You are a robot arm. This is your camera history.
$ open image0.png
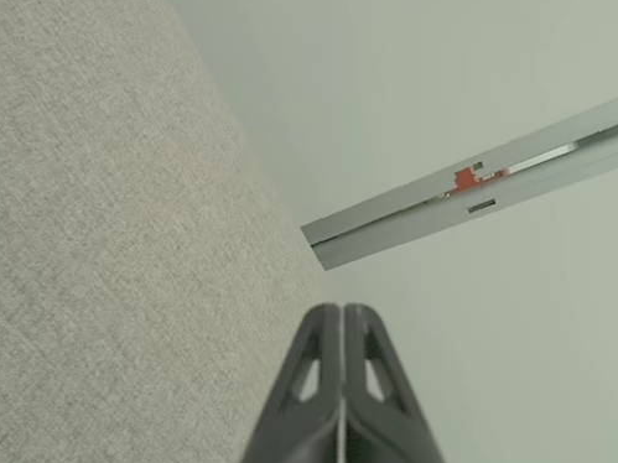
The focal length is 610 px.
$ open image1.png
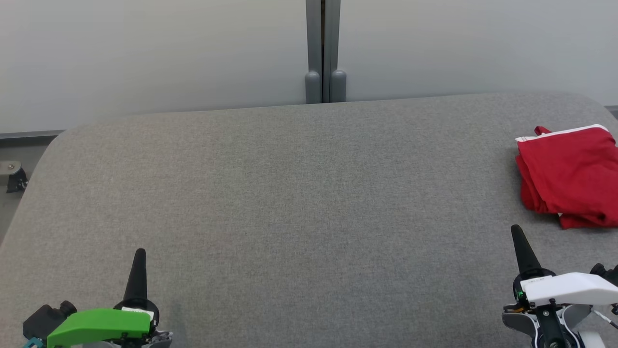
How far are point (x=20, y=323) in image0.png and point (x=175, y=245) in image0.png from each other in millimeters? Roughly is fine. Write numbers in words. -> one hundred two millimetres
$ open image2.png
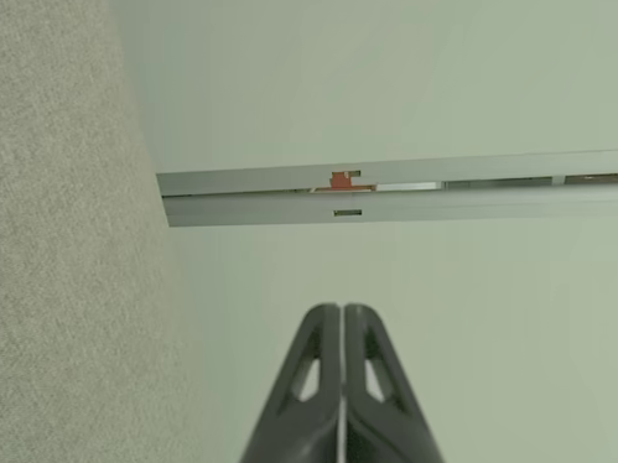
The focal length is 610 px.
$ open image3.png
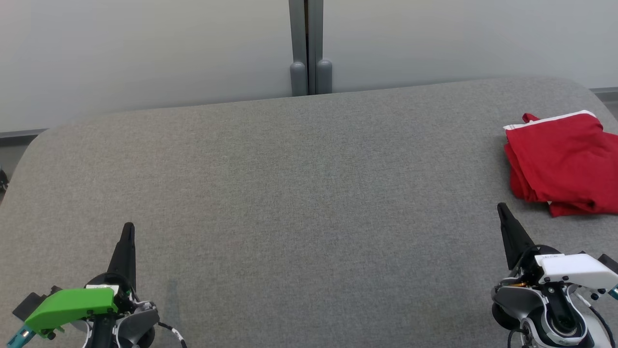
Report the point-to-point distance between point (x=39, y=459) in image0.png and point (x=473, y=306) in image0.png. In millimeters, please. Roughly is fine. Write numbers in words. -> seven hundred twenty-four millimetres
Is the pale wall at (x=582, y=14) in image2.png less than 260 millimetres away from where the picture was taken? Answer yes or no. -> no
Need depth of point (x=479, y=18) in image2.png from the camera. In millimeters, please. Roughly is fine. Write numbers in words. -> six hundred fifty-three millimetres
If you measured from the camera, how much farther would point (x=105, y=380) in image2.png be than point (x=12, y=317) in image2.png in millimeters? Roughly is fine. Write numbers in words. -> seventy-two millimetres
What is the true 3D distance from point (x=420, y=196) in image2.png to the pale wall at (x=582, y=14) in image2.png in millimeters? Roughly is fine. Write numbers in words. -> two hundred fifty-nine millimetres
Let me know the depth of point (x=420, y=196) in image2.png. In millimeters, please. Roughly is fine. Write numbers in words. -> seven hundred fifty millimetres
